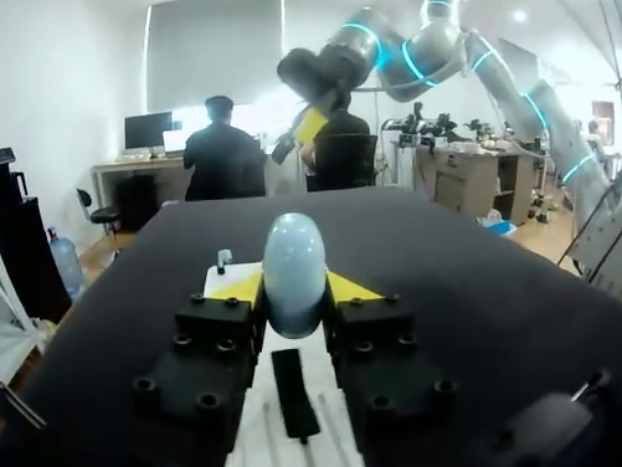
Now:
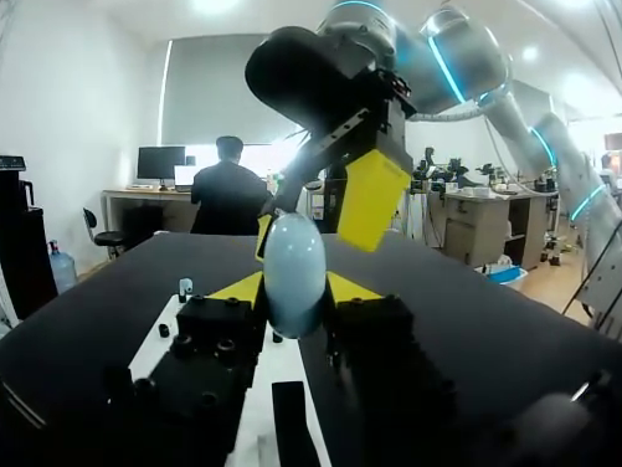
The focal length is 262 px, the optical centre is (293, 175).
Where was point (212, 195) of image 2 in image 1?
[205, 158]
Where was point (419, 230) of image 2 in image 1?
[409, 181]
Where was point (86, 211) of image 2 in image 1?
[79, 191]
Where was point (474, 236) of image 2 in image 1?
[465, 190]
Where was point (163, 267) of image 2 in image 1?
[186, 240]
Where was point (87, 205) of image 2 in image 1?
[80, 185]
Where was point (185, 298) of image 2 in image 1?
[225, 270]
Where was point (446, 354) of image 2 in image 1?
[471, 298]
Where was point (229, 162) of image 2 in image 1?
[220, 123]
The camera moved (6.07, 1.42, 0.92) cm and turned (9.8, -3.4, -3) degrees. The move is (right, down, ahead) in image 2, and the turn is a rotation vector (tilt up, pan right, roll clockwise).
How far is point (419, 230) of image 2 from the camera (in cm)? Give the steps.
Same point in image 1: (409, 181)
Lens distortion: too large to triangulate
Depth: about 245.0 cm
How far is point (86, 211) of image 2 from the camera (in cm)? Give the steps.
Same point in image 1: (79, 191)
Lens distortion: too large to triangulate
Depth: about 139.7 cm
